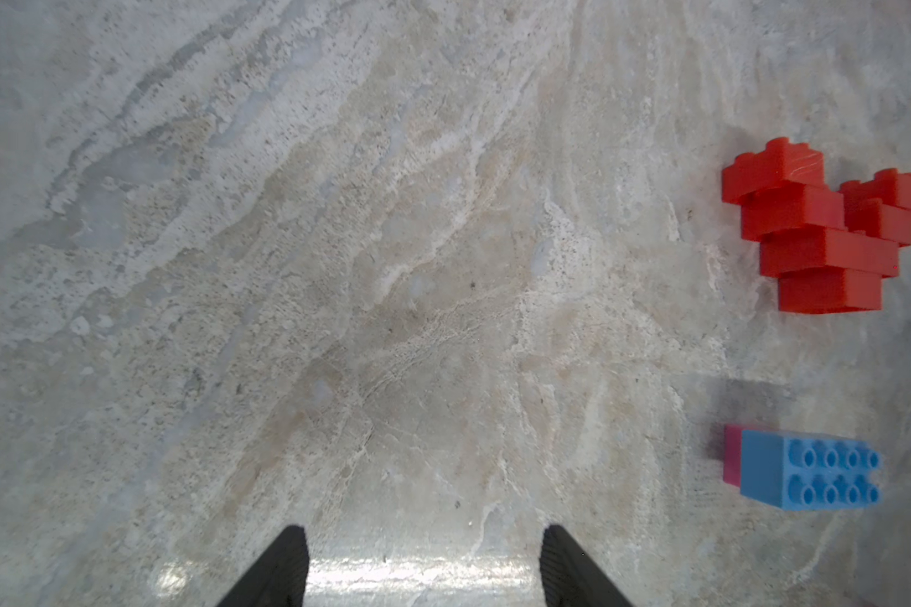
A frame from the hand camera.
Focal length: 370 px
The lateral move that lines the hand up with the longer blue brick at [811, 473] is 18.4 centimeters to the right.
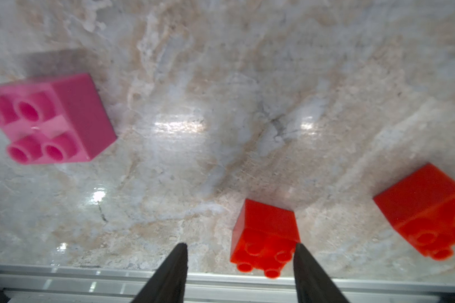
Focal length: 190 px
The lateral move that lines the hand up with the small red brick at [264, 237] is 1.0 centimeters to the right.
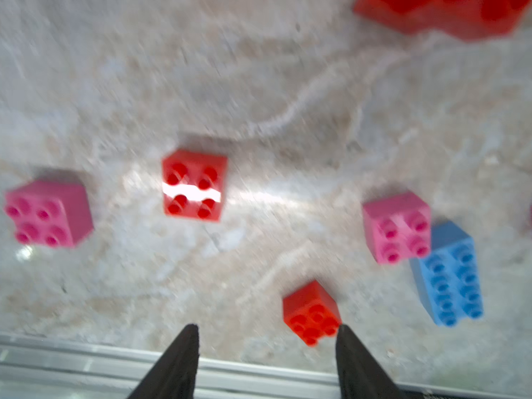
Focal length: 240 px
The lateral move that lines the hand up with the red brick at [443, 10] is 6.4 centimeters to the right.
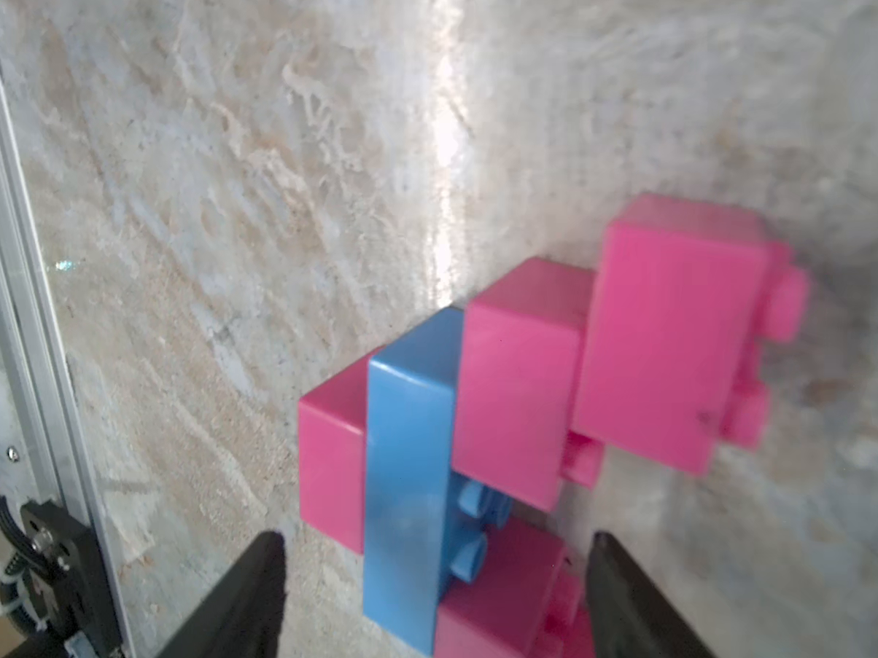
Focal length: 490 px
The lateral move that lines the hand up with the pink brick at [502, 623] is 1.1 centimeters to the right.
